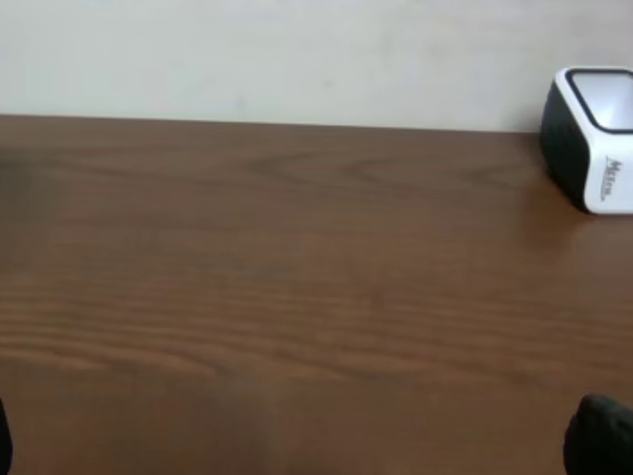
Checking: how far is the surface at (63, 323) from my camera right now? 34.6 centimetres
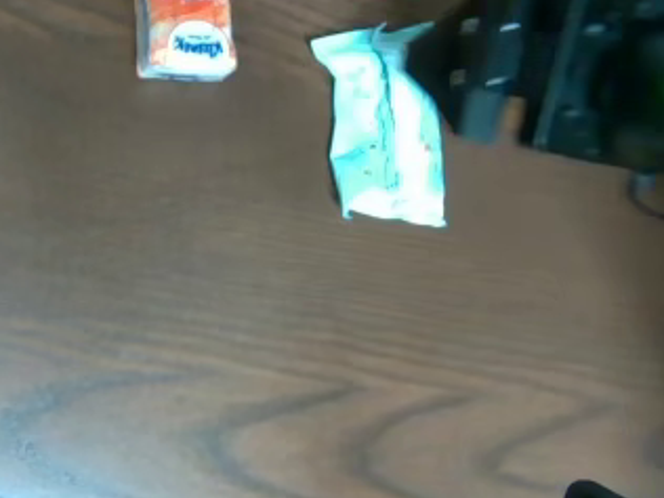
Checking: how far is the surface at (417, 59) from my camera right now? 35.8 centimetres
